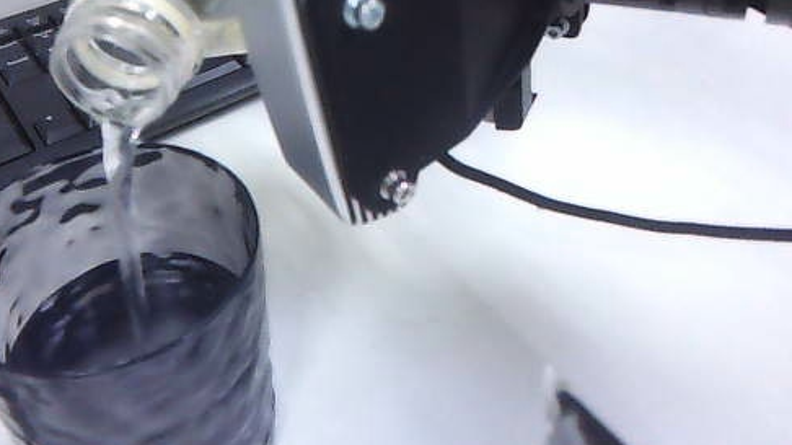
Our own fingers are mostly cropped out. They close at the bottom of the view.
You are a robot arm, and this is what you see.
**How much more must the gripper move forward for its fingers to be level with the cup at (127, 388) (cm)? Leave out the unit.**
5.0

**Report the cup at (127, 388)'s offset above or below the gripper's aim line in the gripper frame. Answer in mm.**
down 49

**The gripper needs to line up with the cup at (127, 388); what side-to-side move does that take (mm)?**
left 37

